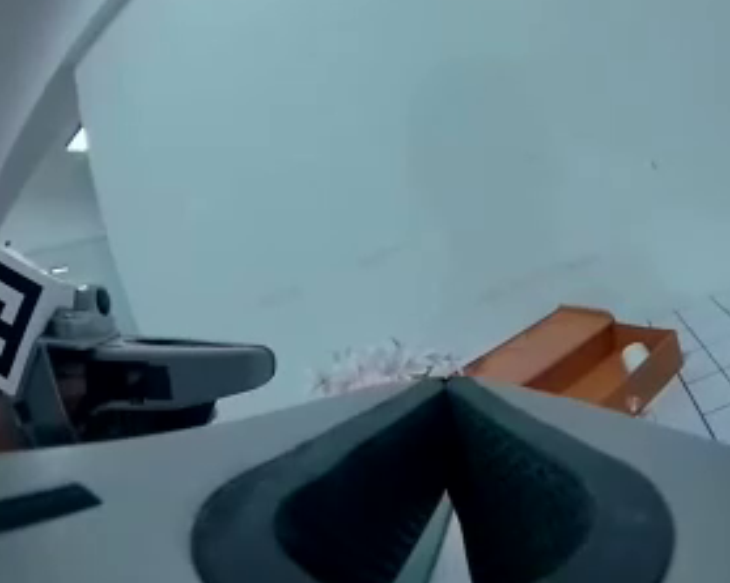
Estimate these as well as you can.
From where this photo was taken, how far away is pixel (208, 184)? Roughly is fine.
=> 102 cm
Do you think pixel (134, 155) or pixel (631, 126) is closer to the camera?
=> pixel (631, 126)
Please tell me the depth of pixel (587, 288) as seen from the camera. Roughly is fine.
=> 65 cm
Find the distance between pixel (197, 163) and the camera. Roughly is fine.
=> 102 cm
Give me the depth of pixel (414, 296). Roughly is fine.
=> 82 cm
